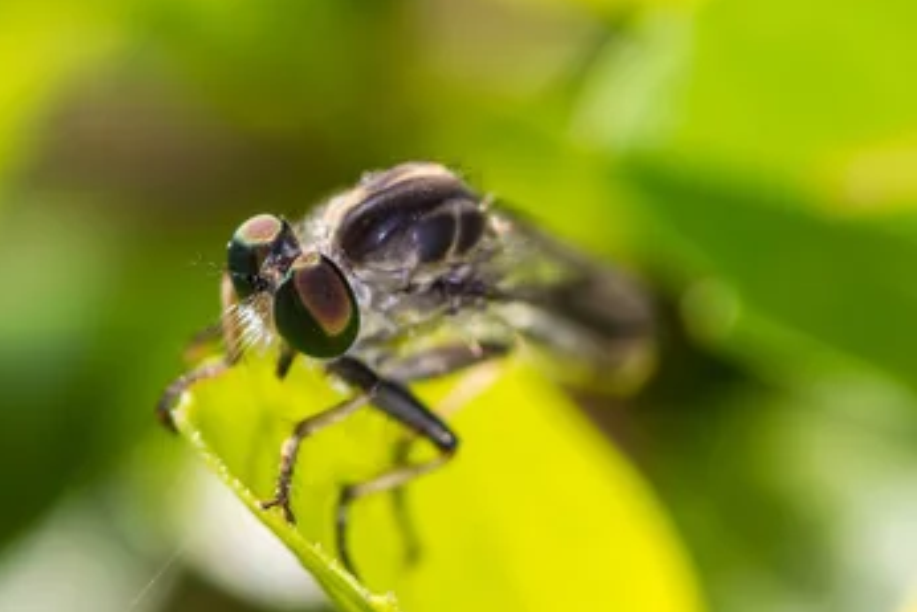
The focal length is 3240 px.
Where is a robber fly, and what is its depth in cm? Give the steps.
Location: (414, 308)
Edges: (197, 340), (642, 292)
Apparent span = sqrt((642 - 197)**2 + (340 - 292)**2) = 448 px
True span ~ 1.3 cm
Depth = focal length * true span / apparent span = 3240 * 1.3 / 448 = 9.4 cm
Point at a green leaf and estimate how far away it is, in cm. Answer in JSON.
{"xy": [510, 605], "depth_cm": 8.0}
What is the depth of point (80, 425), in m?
0.115
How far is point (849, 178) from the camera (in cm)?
9.2
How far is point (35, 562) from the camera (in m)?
0.108
